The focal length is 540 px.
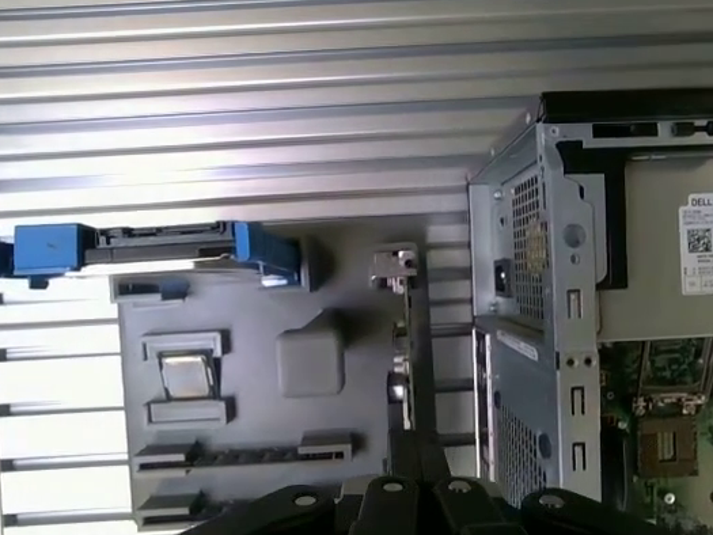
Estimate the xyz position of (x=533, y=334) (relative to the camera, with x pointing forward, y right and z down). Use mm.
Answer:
(248, 83, 32)

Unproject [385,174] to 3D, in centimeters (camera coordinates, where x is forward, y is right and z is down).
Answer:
(37.9, 2.0, -6.5)

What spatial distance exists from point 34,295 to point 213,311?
131 millimetres

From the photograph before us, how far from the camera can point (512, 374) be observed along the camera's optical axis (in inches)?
10.57

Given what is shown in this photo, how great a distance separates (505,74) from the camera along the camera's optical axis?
1.239 ft

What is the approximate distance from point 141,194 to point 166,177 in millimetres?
21

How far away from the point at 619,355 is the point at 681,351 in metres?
0.044

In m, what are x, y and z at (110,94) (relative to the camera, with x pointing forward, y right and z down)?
(0.386, -0.173, -0.122)

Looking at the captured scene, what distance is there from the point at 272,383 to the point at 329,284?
79mm

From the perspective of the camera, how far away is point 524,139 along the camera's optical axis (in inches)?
9.54

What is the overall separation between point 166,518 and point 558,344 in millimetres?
284

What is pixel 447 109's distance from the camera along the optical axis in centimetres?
37.8

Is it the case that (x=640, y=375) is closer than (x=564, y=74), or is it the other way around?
(x=640, y=375)

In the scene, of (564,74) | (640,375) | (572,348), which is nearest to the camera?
(572,348)

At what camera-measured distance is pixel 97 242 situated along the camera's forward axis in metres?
0.230

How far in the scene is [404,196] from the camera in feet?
1.241

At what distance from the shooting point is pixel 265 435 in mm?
370

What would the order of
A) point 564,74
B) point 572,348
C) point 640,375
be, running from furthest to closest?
point 564,74
point 640,375
point 572,348

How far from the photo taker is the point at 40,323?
0.385 metres

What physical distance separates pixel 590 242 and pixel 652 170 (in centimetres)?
4.8

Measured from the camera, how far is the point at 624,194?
209 mm

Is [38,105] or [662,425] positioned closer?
[662,425]

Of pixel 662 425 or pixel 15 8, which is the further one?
pixel 15 8
